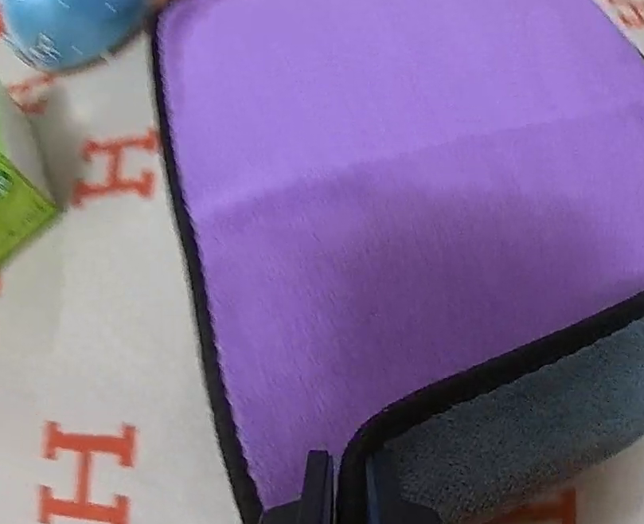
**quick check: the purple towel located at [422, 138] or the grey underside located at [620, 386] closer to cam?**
grey underside

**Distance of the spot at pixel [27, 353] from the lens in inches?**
8

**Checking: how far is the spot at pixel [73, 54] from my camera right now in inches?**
10

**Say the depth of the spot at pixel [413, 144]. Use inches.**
9

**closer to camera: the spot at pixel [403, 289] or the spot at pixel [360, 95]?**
spot at pixel [403, 289]

